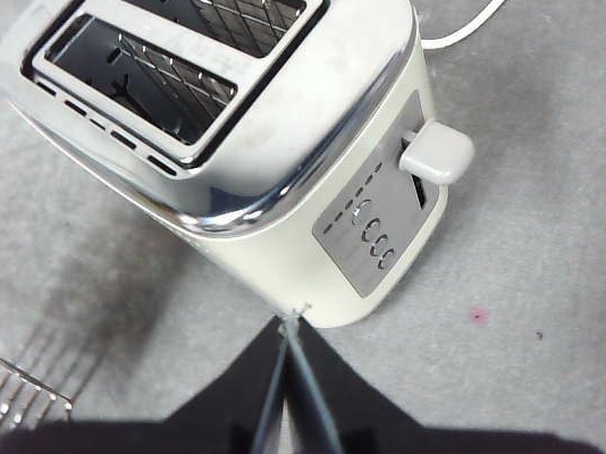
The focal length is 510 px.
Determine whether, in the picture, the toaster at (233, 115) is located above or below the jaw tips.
above
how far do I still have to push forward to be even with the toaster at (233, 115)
4.5 inches
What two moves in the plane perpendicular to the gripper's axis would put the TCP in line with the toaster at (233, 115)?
left 1.1 inches, then up 1.4 inches
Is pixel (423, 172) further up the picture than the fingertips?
yes
